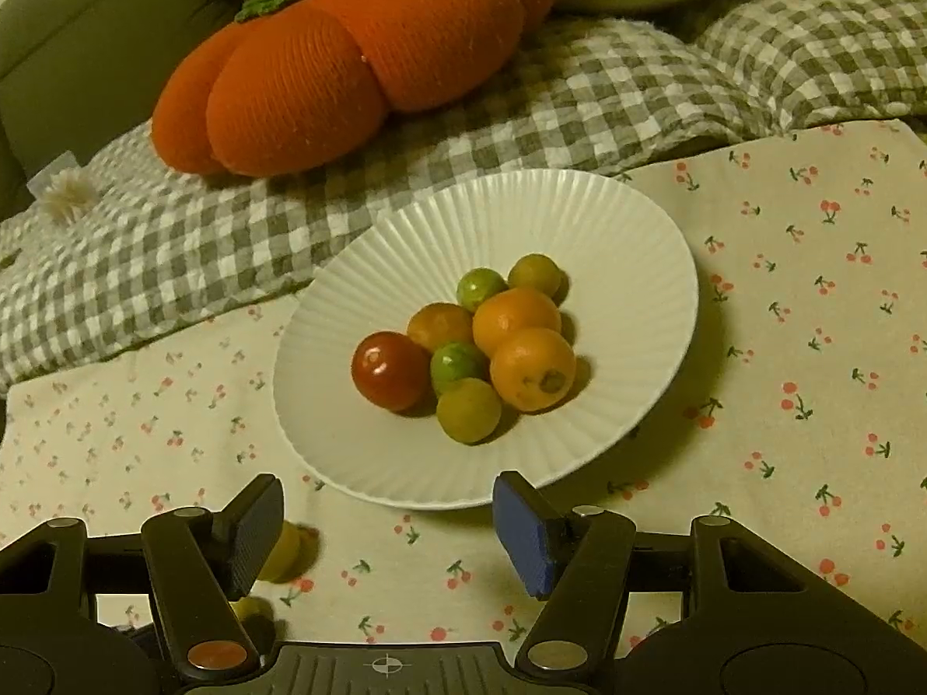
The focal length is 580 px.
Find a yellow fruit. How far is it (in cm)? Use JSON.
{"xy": [533, 364], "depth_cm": 22.6}
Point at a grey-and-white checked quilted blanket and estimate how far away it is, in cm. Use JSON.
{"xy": [169, 253], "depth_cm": 44.1}
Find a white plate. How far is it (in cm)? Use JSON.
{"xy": [631, 302], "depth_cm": 24.7}
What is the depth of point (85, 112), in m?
0.878
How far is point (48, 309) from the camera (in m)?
0.490
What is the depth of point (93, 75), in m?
0.840
